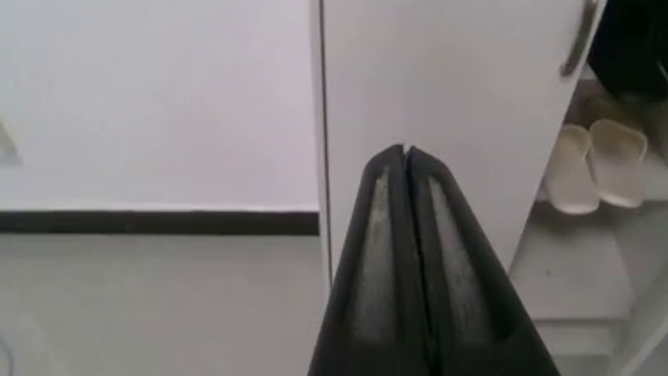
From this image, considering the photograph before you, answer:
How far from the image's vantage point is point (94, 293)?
3.665 feet

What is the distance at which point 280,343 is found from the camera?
3.450 ft

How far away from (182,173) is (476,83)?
0.665 meters

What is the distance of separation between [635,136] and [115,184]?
88.9 centimetres

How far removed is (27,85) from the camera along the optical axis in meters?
0.931

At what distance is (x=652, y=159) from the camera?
33.82 inches

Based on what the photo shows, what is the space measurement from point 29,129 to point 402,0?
2.521ft

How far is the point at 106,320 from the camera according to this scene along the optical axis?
1.083m

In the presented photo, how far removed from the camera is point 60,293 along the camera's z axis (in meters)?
1.119

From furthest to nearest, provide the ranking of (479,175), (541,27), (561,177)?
(561,177), (479,175), (541,27)

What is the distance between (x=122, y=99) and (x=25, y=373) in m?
0.508

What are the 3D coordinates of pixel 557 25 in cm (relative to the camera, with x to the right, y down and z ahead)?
(19.8, -14.4, 50.8)

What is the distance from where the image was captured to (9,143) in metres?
1.025

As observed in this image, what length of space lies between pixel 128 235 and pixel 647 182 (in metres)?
0.952

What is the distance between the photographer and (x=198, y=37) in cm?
85.8

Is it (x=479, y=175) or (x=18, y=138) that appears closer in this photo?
(x=479, y=175)

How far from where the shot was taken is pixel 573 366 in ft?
3.373

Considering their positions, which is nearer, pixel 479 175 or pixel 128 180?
pixel 479 175

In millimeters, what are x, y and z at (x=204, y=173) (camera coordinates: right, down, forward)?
(-235, -26, 1073)

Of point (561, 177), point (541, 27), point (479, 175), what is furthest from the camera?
point (561, 177)

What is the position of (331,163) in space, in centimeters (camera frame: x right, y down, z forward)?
(-0.2, -2.7, 63.7)

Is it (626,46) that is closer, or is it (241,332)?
(626,46)

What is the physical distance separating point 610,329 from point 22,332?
1.067 metres
